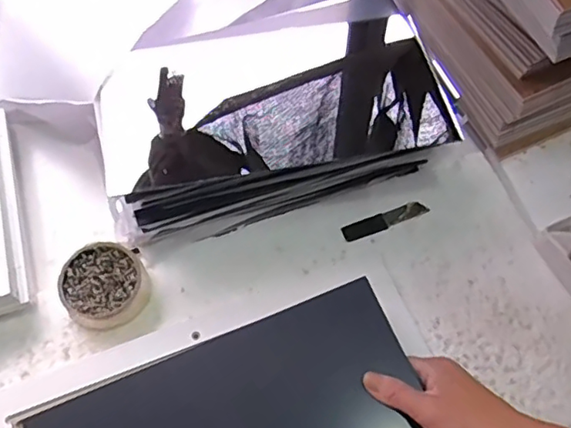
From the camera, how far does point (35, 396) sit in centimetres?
56.7

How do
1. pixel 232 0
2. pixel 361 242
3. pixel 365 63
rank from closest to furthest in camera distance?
1. pixel 361 242
2. pixel 232 0
3. pixel 365 63

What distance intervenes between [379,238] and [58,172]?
42.3 centimetres

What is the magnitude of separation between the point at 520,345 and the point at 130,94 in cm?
126.3

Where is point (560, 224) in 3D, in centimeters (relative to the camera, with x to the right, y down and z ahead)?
(30.6, 1.2, 64.6)

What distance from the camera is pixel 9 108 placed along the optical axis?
0.71m

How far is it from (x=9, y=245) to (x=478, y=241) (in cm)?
51.4

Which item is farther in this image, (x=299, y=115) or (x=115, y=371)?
(x=299, y=115)

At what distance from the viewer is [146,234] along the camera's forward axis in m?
0.63

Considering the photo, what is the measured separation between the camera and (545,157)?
2.388ft

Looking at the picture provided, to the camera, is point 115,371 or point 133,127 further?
point 133,127

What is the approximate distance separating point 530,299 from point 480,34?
1.069ft

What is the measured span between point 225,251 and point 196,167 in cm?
105.3

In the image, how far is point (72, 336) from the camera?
60.2 cm

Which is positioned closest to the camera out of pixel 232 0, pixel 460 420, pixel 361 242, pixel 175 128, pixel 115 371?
pixel 460 420

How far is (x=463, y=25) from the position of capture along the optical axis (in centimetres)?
73.1

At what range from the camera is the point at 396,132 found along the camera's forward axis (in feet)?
6.38

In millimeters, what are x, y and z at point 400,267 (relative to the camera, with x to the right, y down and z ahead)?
(128, 60, 651)

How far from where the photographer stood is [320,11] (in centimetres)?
74.3

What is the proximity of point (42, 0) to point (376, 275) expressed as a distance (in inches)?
21.34

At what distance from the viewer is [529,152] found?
73.2cm

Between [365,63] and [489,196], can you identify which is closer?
[489,196]

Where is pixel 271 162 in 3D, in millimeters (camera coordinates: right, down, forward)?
(-43, -160, 1813)
